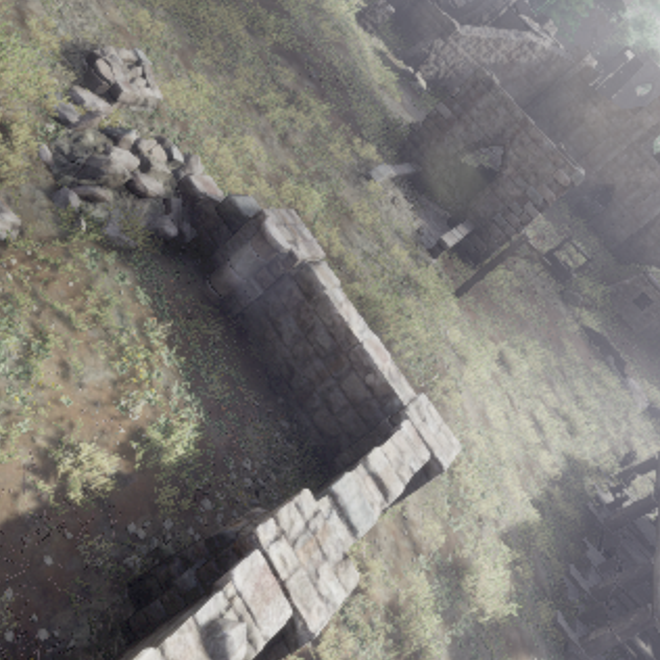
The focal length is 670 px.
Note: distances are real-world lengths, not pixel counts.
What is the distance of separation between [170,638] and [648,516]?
2331 centimetres

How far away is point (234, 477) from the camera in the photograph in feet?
38.7

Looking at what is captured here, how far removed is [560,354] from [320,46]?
1700 centimetres

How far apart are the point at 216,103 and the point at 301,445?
1007 centimetres

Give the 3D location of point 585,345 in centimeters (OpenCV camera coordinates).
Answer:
(1251, 59, 3232)

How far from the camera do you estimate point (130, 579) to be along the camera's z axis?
31.4 ft

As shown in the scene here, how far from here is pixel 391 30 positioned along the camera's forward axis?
37.0m

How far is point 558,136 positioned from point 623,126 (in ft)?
13.8

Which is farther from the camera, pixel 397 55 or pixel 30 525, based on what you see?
pixel 397 55

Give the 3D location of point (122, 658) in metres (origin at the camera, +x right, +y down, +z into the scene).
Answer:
(-2.18, 3.41, 8.03)

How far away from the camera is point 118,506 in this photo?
9.98m

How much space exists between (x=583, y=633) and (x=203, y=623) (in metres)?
12.7

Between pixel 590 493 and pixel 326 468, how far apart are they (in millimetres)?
13912

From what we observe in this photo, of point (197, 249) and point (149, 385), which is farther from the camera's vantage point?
point (197, 249)

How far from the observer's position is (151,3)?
59.2 feet

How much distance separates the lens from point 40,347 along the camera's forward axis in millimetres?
10182

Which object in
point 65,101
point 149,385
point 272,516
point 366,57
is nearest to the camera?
point 272,516

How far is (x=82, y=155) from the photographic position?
12.6m

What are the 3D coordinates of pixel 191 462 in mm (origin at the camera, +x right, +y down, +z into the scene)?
(-2163, 1993, 11327)

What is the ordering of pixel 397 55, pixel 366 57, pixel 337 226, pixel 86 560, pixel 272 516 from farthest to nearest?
pixel 397 55 > pixel 366 57 > pixel 337 226 > pixel 86 560 > pixel 272 516

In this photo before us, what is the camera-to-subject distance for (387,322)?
1754cm

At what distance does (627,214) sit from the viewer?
42839 mm

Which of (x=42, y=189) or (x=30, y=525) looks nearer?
(x=30, y=525)
